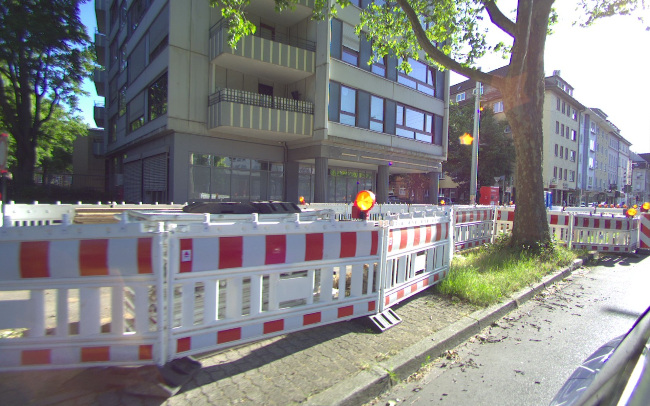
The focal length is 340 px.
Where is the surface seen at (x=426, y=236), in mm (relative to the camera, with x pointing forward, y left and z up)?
(4703, -1478, -502)

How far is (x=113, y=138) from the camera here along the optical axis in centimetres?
2456

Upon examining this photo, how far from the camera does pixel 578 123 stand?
152 ft

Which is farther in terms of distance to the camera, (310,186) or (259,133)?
(310,186)

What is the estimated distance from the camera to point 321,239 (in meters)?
10.4

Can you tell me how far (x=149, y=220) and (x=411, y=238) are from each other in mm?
2969

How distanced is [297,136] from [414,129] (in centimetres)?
754

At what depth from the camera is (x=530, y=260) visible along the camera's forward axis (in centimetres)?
658

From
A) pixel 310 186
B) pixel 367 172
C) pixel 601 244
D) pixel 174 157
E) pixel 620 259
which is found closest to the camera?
pixel 620 259

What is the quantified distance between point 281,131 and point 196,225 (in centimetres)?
1234

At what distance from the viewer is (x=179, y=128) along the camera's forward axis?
13624 mm

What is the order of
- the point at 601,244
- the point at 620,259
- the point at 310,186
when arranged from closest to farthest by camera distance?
1. the point at 620,259
2. the point at 601,244
3. the point at 310,186

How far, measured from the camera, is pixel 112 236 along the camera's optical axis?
7.79ft

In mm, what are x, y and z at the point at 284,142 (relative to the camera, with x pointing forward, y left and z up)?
(16770, 1821, 2722)

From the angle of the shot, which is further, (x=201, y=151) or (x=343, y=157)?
(x=343, y=157)

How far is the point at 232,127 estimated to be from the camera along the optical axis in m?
13.8

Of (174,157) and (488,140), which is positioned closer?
(174,157)

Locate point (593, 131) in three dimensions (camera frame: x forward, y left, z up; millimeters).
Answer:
(51451, -41774, 10002)

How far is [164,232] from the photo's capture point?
2.45 meters

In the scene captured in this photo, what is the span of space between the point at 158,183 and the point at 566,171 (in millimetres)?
48321

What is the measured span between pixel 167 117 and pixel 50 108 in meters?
22.7

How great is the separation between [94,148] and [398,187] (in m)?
48.6

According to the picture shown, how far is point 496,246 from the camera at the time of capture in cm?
790
